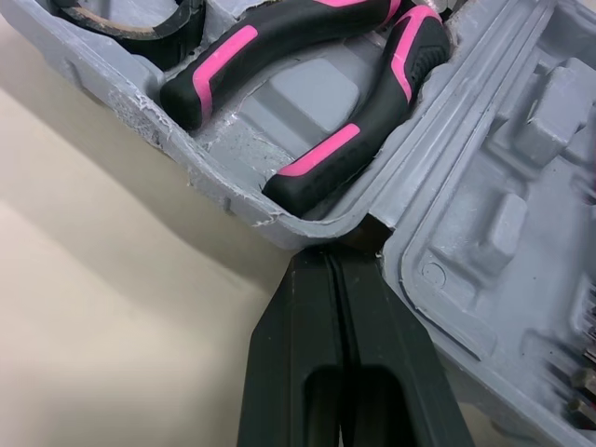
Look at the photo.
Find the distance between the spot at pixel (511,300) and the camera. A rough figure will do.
10 centimeters
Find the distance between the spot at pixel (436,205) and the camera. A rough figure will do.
9 centimeters
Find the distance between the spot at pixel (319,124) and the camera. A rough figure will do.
11 centimeters
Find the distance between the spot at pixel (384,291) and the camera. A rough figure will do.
7 centimeters
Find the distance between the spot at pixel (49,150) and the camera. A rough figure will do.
10 centimeters
